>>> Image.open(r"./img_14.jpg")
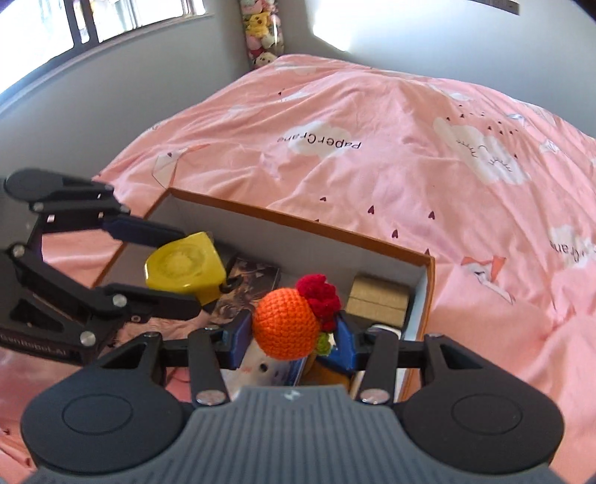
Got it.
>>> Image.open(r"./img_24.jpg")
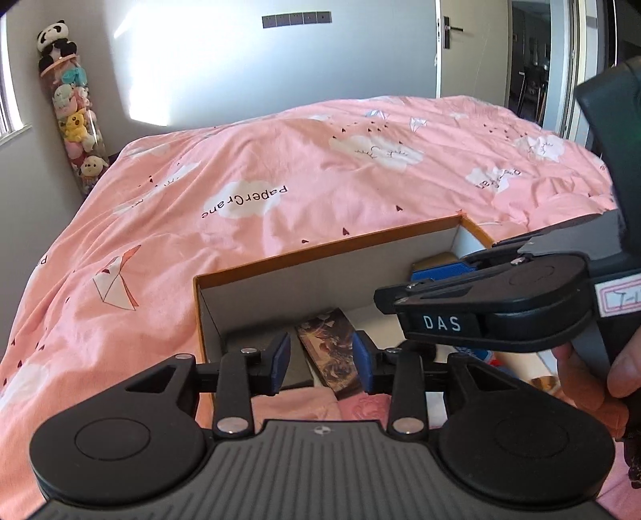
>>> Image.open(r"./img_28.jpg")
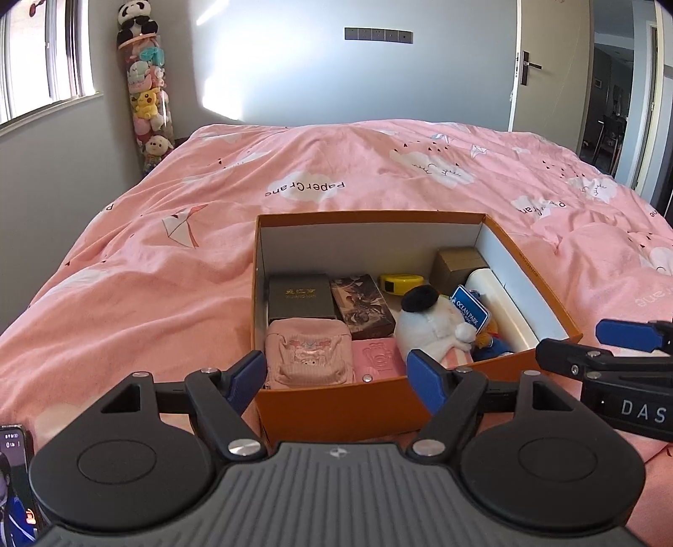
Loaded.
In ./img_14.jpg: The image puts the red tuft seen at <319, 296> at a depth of fourteen centimetres.
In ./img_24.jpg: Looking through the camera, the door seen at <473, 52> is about one hundred fifty-nine centimetres away.
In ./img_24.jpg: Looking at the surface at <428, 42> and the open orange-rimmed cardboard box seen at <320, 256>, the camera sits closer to the open orange-rimmed cardboard box seen at <320, 256>.
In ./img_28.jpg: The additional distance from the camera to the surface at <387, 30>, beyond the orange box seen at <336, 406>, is one hundred thirty centimetres.
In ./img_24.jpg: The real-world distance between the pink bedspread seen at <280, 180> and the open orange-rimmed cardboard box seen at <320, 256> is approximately thirty-five centimetres.
